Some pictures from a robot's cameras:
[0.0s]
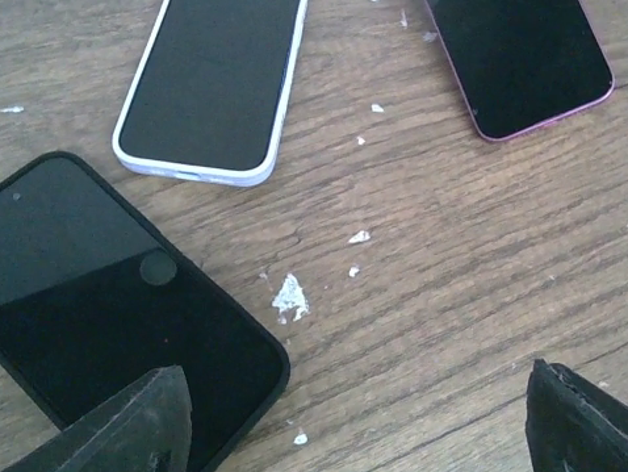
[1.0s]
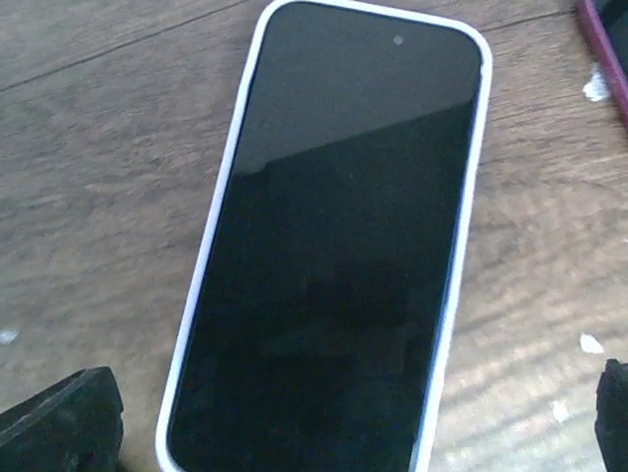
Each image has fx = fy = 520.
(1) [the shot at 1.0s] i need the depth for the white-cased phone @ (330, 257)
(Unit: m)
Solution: 0.152 m
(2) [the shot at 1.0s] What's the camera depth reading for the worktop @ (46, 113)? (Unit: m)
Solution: 0.174 m
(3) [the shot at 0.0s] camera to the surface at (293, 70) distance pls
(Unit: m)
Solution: 0.279 m
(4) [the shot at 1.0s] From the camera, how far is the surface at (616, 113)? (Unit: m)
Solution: 0.162 m
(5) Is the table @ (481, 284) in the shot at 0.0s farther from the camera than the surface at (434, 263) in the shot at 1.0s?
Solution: Yes
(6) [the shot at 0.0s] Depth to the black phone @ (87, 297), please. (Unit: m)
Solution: 0.216 m
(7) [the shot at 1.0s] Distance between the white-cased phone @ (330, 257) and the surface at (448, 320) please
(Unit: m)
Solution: 0.039 m
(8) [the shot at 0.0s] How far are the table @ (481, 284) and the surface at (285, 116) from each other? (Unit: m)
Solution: 0.129 m
